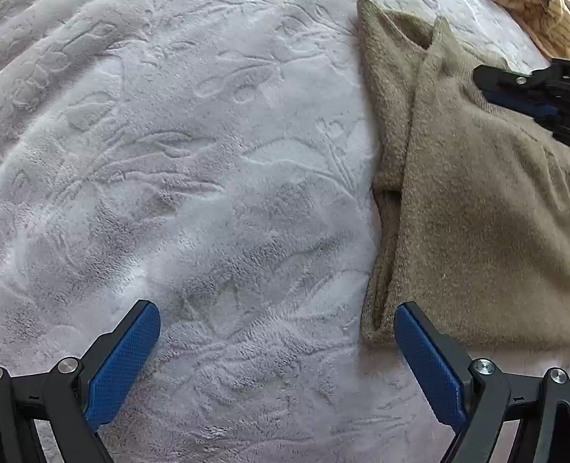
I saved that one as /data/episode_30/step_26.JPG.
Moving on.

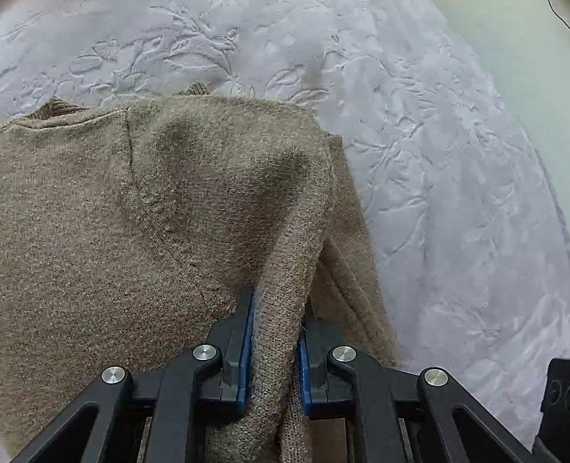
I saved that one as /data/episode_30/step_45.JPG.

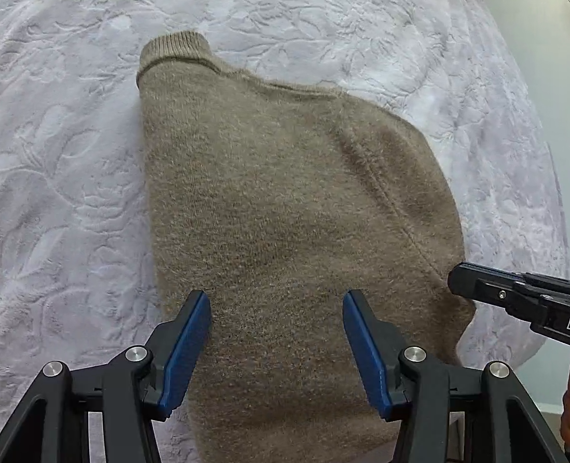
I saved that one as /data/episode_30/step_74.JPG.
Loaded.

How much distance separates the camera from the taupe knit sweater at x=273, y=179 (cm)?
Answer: 16.4
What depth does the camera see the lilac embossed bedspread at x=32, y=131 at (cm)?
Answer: 13.8
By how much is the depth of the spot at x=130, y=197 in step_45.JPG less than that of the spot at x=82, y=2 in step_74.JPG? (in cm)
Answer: 5.1
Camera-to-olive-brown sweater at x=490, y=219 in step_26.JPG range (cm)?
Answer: 17.7
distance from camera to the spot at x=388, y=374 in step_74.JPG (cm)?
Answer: 7.0
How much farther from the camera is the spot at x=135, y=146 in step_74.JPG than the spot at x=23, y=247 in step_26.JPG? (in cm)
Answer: 5.5
